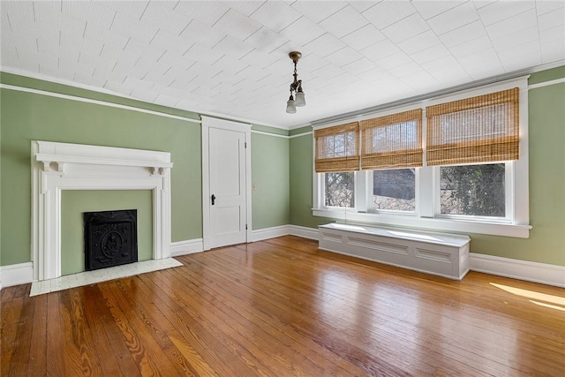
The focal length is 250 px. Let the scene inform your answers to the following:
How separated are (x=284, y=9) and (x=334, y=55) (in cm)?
86

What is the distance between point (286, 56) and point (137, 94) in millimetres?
2430

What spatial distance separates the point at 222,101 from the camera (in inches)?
162

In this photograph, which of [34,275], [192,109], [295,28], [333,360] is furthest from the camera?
[192,109]

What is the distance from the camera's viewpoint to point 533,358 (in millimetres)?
1740

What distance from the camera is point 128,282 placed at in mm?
3094

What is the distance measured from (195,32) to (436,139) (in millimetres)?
3444

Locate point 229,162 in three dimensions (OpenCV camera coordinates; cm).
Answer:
(-103, -50, 500)

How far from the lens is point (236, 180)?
5.09 m

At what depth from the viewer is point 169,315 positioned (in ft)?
7.64

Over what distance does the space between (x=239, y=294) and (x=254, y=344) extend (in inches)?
36.1

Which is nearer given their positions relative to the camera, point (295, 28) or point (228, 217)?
point (295, 28)

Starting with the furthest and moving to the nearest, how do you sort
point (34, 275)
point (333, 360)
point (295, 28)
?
point (34, 275)
point (295, 28)
point (333, 360)

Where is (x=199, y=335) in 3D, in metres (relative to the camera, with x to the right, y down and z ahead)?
(-0.65, 1.16, 2.01)

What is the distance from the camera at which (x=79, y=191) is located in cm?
340

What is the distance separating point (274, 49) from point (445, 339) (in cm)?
292

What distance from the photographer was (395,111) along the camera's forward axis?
165 inches

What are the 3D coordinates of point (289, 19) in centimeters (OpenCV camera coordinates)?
(5, -138, 208)

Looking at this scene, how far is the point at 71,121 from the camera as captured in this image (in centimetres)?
335

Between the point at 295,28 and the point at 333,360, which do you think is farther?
the point at 295,28

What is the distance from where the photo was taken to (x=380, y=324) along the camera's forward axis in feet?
7.11

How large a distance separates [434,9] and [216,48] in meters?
1.90

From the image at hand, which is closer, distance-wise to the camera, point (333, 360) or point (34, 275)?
point (333, 360)
